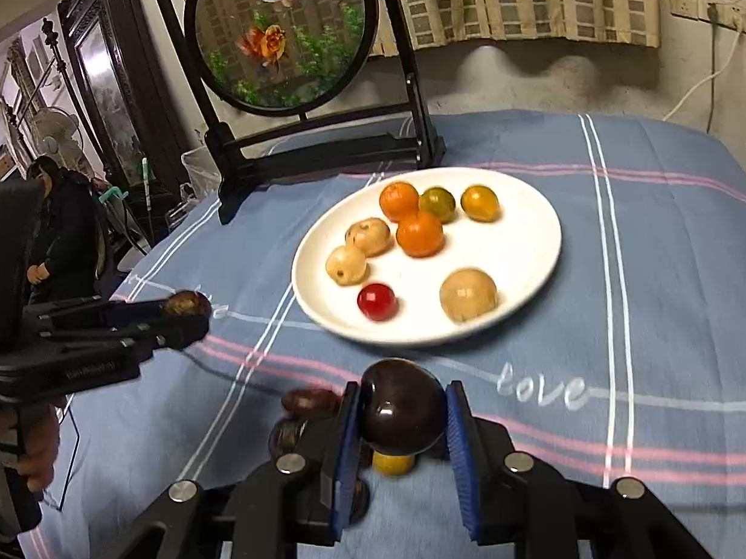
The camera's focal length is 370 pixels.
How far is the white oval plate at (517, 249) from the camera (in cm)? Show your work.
Real size ≈ 24.9 cm
Edge pixels: (293, 288), (559, 226)
Size in the image = √((559 − 293)² + (288 − 226)²) = 273 px
Depth = focal length × real size ÷ size in the image = 370 × 24.9 ÷ 273 = 33.7 cm
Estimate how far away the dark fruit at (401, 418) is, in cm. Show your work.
Real size ≈ 3.1 cm
Edge pixels: (400, 455), (405, 360)
Size in the image = √((405 − 400)² + (455 − 360)²) = 95 px
Depth = focal length × real size ÷ size in the image = 370 × 3.1 ÷ 95 = 12.1 cm
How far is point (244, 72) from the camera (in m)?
0.430
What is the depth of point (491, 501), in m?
0.070
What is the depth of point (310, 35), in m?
0.382
